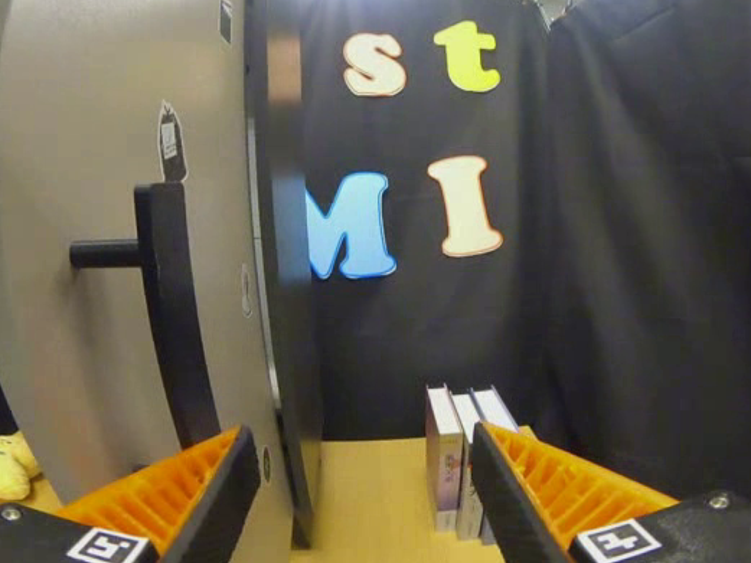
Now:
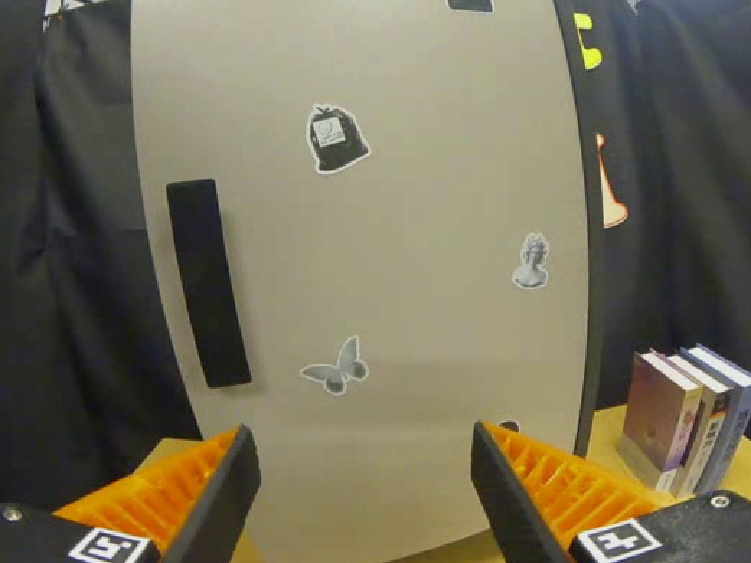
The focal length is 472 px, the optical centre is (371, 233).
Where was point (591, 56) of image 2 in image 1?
[488, 78]
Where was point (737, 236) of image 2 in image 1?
[613, 269]
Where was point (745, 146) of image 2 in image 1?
[632, 174]
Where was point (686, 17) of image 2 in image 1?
[592, 36]
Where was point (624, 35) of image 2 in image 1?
[532, 56]
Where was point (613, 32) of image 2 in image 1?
[519, 53]
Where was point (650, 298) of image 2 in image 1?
[520, 334]
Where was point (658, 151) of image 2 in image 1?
[549, 176]
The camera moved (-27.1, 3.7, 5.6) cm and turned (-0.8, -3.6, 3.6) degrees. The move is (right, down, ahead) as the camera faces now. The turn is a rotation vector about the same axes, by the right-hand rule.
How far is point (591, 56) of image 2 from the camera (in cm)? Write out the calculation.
Match in image 1: (488, 78)
Lens distortion: too large to triangulate
Depth by eye ≈ 126.6 cm
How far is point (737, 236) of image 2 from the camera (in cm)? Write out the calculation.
Match in image 1: (613, 269)
Lens distortion: too large to triangulate
Depth by eye ≈ 92.1 cm
